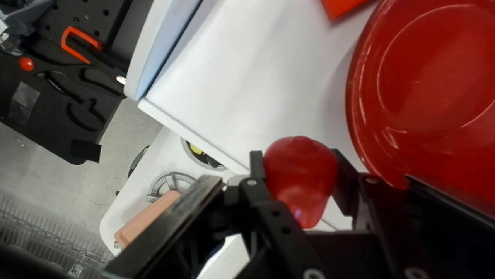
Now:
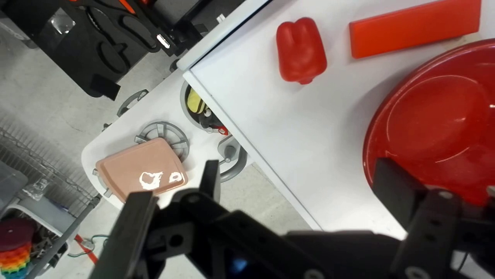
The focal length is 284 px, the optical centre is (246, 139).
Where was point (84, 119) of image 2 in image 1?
[105, 192]
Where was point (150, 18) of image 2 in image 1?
[106, 62]
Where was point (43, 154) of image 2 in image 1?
[74, 239]
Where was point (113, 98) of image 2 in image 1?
[97, 160]
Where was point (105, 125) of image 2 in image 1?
[117, 193]
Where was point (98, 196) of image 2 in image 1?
hidden
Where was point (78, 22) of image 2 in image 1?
[42, 91]
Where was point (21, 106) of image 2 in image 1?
[44, 196]
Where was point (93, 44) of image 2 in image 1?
[62, 108]
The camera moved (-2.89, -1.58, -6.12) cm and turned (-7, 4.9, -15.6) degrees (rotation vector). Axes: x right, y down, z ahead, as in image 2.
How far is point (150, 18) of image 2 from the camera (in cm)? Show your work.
Same point in image 1: (106, 62)
Lens distortion: small
Without the rotation = (106, 62) rotated by (7, -4.9, 15.6) degrees = (100, -23)
Parallax in x = 100 - 150 = -50 px
Pixels from centre = 100 - 246 = -146 px
Depth = (focal length · move right - pixels from centre · move ahead) / parallax = (284 · (-2.89) - (-146) · (-6.12)) / (-50) = (-820.76 - 893.52) / (-50) = -1714.28 / (-50) = 34.3 cm
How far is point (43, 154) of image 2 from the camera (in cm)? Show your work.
Same point in image 1: (74, 239)
Lens distortion: small
Without the rotation = (74, 239) rotated by (7, -4.9, 15.6) degrees = (27, 152)
Parallax in x = 27 - 43 = -16 px
Pixels from centre = 27 - 246 = -219 px
Depth = (focal length · move right - pixels from centre · move ahead) / parallax = (284 · (-2.89) - (-219) · (-6.12)) / (-16) = (-820.76 - 1340.28) / (-16) = -2161.04 / (-16) = 135.1 cm
